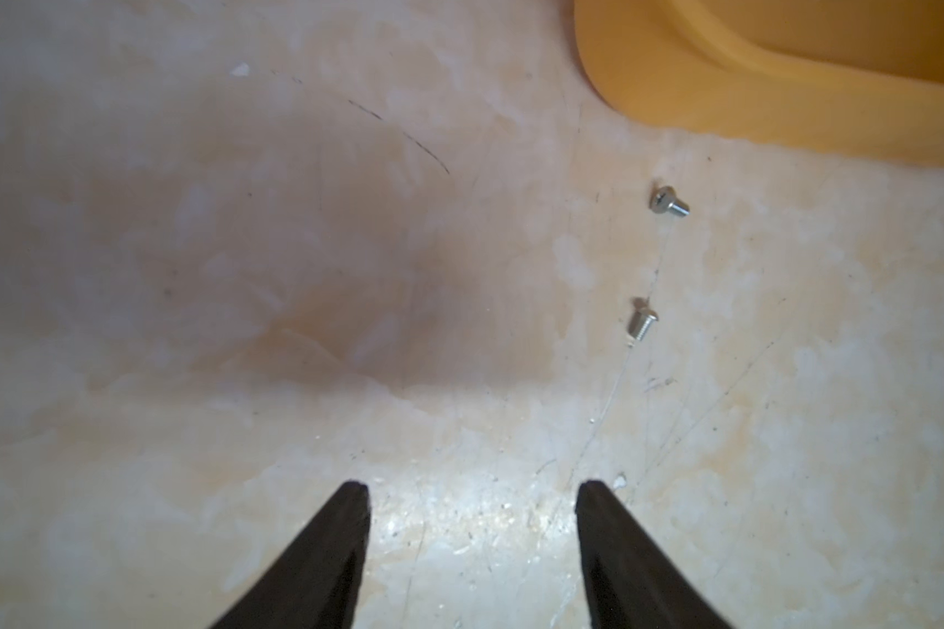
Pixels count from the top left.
Which way, and how far, should the hand shift sideways to be centered on the screw at x=663, y=198? Give it in cm. Positive means right. +8.7
Side of the shallow yellow plastic storage box at x=784, y=67 with respect to the end effector: left or right? right
How far forward, along the gripper's axis, is the screw at x=663, y=198 from the tips of the jaws? Give it in cm. 10.4
To have my jaws aim straight at the shallow yellow plastic storage box at x=784, y=67, which way in my camera view: up or down? up
Tell me whether the jaws would still fall short of the shallow yellow plastic storage box at x=784, y=67 once pushed 3 centimeters along their axis. Return a boolean. True
